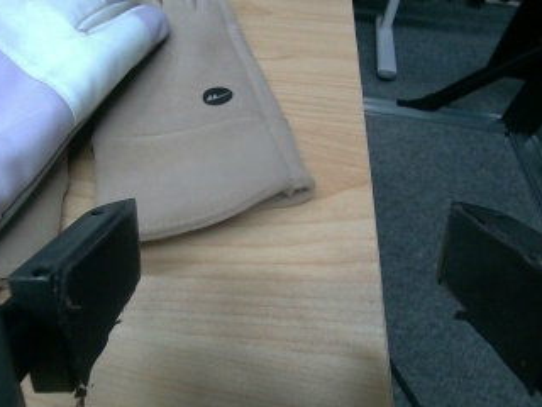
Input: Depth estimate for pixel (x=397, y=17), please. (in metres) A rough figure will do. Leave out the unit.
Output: 1.72
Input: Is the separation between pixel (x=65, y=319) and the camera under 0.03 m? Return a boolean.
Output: False
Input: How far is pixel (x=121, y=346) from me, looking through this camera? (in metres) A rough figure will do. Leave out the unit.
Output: 0.11
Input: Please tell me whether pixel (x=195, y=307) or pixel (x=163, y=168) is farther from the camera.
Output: pixel (x=163, y=168)
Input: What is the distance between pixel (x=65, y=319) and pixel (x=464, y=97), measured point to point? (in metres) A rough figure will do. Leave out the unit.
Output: 1.49
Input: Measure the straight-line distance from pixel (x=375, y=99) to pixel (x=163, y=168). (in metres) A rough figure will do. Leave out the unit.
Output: 1.24
